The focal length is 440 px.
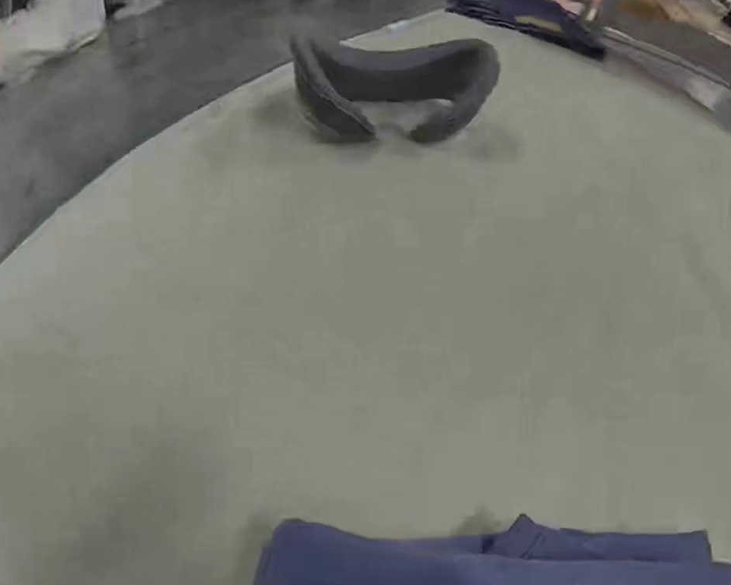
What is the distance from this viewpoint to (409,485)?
0.201 metres

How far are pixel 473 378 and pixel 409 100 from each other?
0.276 m

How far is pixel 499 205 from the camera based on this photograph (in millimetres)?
331

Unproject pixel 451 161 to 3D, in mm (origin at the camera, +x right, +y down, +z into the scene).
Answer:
(68, -111, 360)

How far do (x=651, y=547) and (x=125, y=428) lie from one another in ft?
0.973

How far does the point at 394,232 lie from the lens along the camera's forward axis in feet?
0.995

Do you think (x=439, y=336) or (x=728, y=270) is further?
(x=728, y=270)

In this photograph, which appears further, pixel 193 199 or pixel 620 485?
pixel 193 199

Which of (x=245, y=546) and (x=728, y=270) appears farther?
(x=728, y=270)

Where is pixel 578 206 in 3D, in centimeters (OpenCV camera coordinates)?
(17.4, -8.0, 34.5)

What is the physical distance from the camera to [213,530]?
0.183 m

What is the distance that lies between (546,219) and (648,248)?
3.83 inches

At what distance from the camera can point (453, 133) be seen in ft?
1.226

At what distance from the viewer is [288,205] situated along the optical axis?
12.32 inches

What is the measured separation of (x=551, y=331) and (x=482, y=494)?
0.117m

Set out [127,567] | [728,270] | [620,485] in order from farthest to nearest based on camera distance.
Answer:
[728,270], [620,485], [127,567]

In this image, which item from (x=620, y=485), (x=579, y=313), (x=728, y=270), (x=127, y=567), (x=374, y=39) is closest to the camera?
(x=127, y=567)

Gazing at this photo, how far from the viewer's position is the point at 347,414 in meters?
0.223

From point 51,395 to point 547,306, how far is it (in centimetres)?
31.4

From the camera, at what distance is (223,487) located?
19.6cm

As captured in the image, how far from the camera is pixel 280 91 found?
1.358 feet

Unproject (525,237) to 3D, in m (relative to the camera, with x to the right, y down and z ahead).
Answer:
(0.115, -0.044, 0.313)

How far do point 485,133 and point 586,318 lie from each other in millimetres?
210
